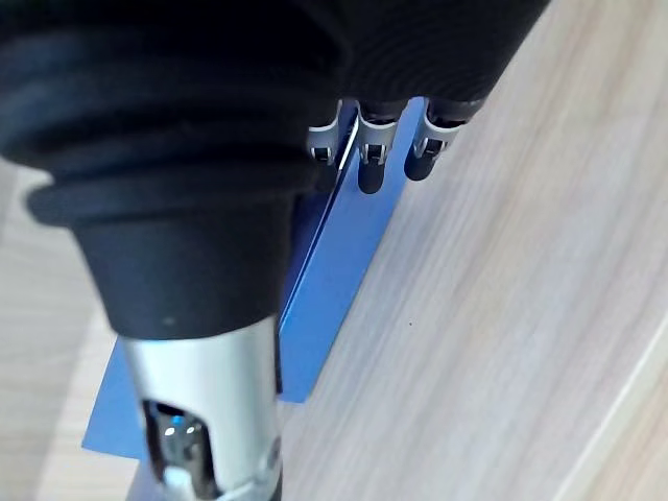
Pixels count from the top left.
> How do the blue folder @ column 336, row 260 and the point at column 500, row 48 compare, which is closer to the camera?
point at column 500, row 48
> what depth is the point at column 275, row 331 at
[millimetres] Number only.
66
> Report the depth value at the point at column 341, row 373. [millimetres] Number only.
219
> How far into the scene is the point at column 612, row 267, counting from the camera? [millimetres] Number only.
108
> Range to the point at column 266, row 228? [millimetres] Number only.
48
> what is distance of the point at column 228, row 436 to the camera
[millimetres] Number only.
61
